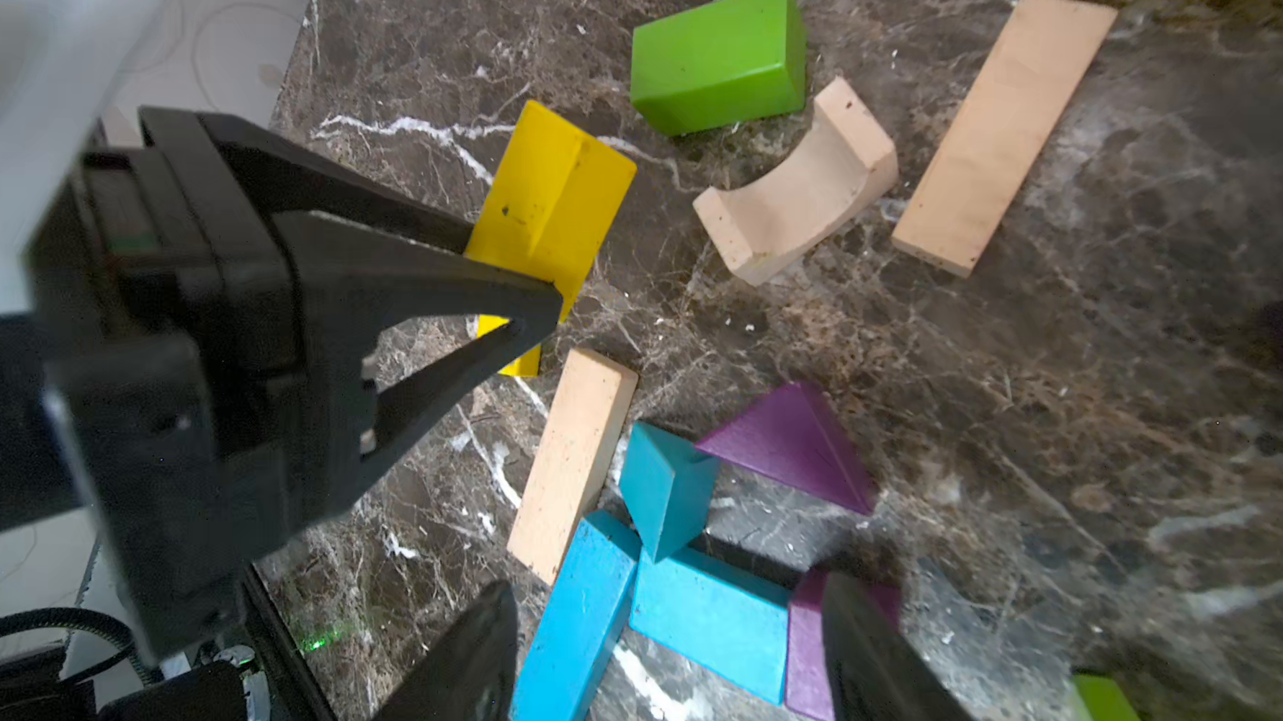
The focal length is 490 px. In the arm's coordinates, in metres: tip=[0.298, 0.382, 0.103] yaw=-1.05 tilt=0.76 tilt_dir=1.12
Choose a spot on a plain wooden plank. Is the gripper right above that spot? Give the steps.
Plain wooden plank: pixel (1006, 130)
Going straight down, the gripper lands at: (788, 512)
Error right in the image ~ 0.071 m
Error up in the image ~ 0.110 m
Image right, in the arm's axes = (cos(yaw), sin(yaw)) = (cos(-1.05), sin(-1.05)) = (0.498, -0.867)
Image up, in the arm's axes = (-sin(yaw), cos(yaw)) = (0.867, 0.498)
Move = error right * image right + error up * image up = 0.071 * (0.498, -0.867) + 0.110 * (0.867, 0.498) = (0.131, -0.007) m
Target = tip + move = (0.298, 0.382) + (0.131, -0.007) = (0.429, 0.375) m
Distance to move = sqrt(0.131**2 + (-0.007)**2) = 0.131 m
Lined up (within 0.02 m)? 0.131 >= 0.02, so no
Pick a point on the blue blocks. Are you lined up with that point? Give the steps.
Blue blocks: pixel (708, 616)
Going straight down, the gripper lands at: (788, 512)
Error right in the image ~ -0.026 m
Error up in the image ~ -0.033 m
Image right, in the arm's axes = (cos(yaw), sin(yaw)) = (cos(-1.05), sin(-1.05)) = (0.498, -0.867)
Image up, in the arm's axes = (-sin(yaw), cos(yaw)) = (0.867, 0.498)
Move = error right * image right + error up * image up = -0.026 * (0.498, -0.867) + (-0.033) * (0.867, 0.498) = (-0.042, 0.006) m
Target = tip + move = (0.298, 0.382) + (-0.042, 0.006) = (0.256, 0.388) m
Distance to move = sqrt((-0.042)**2 + 0.006**2) = 0.042 m
Lined up (within 0.02 m)? 0.042 >= 0.02, so no
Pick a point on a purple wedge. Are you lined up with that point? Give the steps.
Purple wedge: pixel (796, 445)
Going straight down, the gripper lands at: (788, 512)
Error right in the image ~ 0.011 m
Error up in the image ~ 0.025 m
Image right, in the arm's axes = (cos(yaw), sin(yaw)) = (cos(-1.05), sin(-1.05)) = (0.498, -0.867)
Image up, in the arm's axes = (-sin(yaw), cos(yaw)) = (0.867, 0.498)
Move = error right * image right + error up * image up = 0.011 * (0.498, -0.867) + 0.025 * (0.867, 0.498) = (0.027, 0.003) m
Target = tip + move = (0.298, 0.382) + (0.027, 0.003) = (0.325, 0.385) m
Distance to move = sqrt(0.027**2 + 0.003**2) = 0.027 m
Lined up (within 0.02 m)? 0.027 >= 0.02, so no
